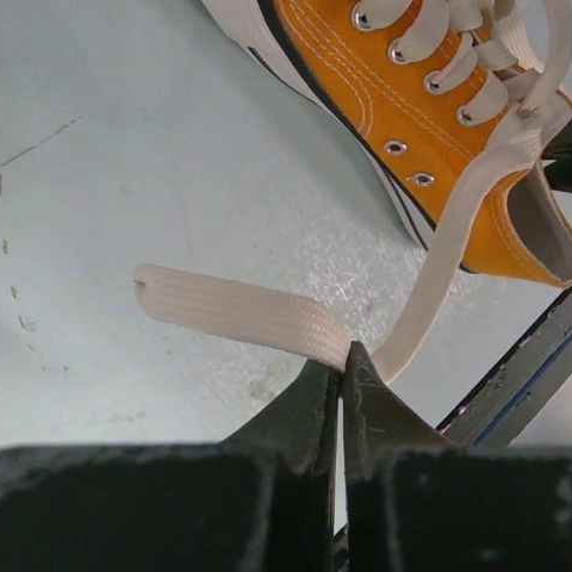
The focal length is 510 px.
Does the TCP fall short of the sole at 269,56 after 3.4cm along its heading?
Answer: Yep.
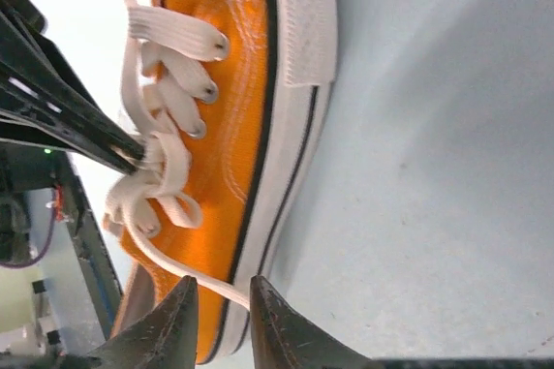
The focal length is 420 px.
Does the TCP fall short of the shoe at 233,57 after 20cm along its heading?
Answer: Nope.
